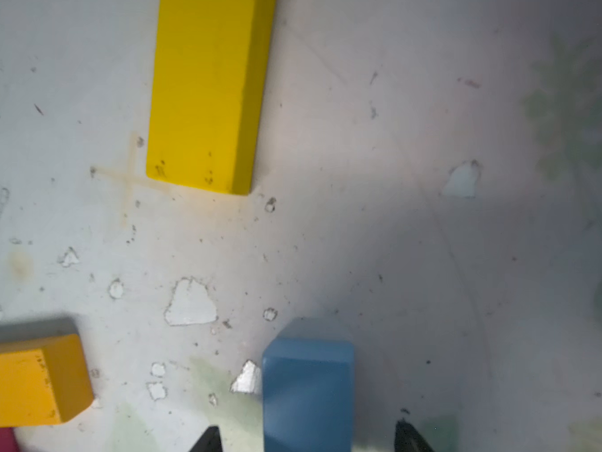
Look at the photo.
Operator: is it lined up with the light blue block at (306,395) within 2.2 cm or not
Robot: Yes
